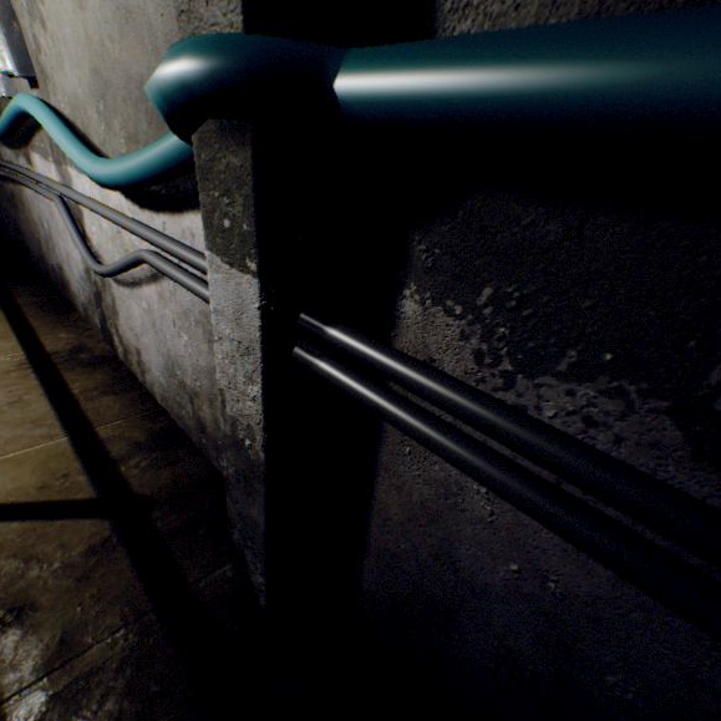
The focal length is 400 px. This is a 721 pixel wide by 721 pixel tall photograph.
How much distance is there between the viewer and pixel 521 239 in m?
0.68

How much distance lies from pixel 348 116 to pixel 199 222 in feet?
3.39

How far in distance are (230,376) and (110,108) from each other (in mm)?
1579

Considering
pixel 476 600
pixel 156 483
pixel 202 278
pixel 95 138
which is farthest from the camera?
pixel 95 138

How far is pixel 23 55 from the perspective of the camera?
248 centimetres

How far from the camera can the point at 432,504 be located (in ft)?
3.34

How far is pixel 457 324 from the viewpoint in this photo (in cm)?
82

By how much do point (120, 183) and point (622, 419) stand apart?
6.10 feet

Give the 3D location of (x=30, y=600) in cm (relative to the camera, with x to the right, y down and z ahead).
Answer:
(-117, 86, 144)

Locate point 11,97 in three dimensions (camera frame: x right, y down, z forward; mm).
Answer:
(-2650, -1999, 3072)

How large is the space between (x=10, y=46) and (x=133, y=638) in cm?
331

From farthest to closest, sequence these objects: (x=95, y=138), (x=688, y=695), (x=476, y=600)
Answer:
(x=95, y=138), (x=476, y=600), (x=688, y=695)

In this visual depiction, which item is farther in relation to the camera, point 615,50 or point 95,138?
point 95,138

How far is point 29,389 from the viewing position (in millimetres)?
2580

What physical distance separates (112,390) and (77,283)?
1435 millimetres

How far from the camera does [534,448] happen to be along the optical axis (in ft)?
2.07

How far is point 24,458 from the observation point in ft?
6.70

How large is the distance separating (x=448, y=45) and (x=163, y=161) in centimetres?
103

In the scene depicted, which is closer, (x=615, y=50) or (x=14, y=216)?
(x=615, y=50)

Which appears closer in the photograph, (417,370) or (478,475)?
(478,475)

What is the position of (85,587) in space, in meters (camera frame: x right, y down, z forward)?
(-1.02, 0.84, 1.50)

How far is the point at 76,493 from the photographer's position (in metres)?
1.88

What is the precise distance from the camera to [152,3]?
1.29m
